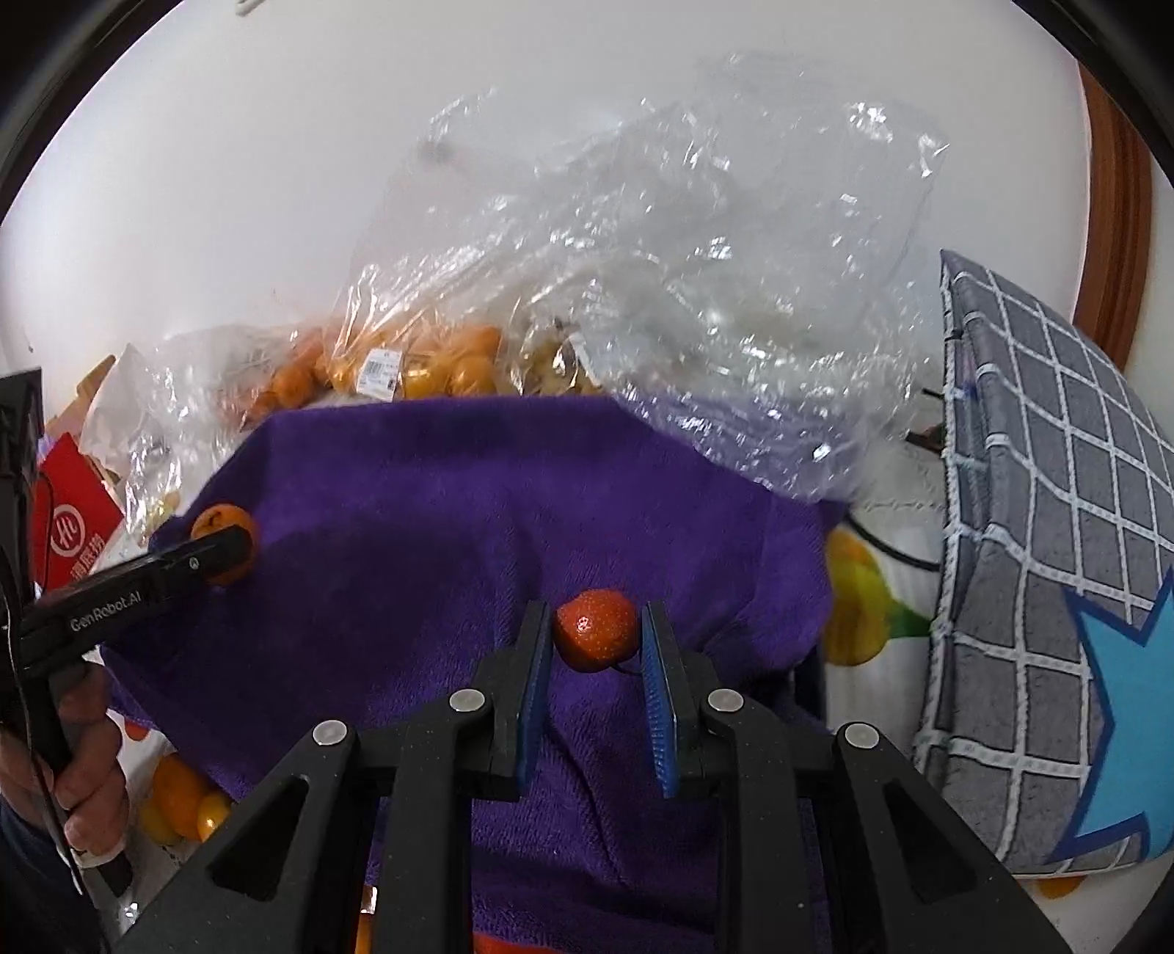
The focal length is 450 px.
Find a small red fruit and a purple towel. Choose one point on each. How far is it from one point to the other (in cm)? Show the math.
Small red fruit: pixel (596, 624), depth ≈ 11.1 cm
Purple towel: pixel (413, 525), depth ≈ 21.0 cm
Difference in the image plane ≈ 9.2 cm
Depth difference = 21.0 - 11.1 = 9.9 cm
Straight-line distance = √(difference in the image plane² + depth difference²) = √(9.2² + 9.9²) = 13.5 cm
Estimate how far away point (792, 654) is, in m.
0.116
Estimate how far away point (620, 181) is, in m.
0.208
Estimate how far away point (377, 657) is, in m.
0.158
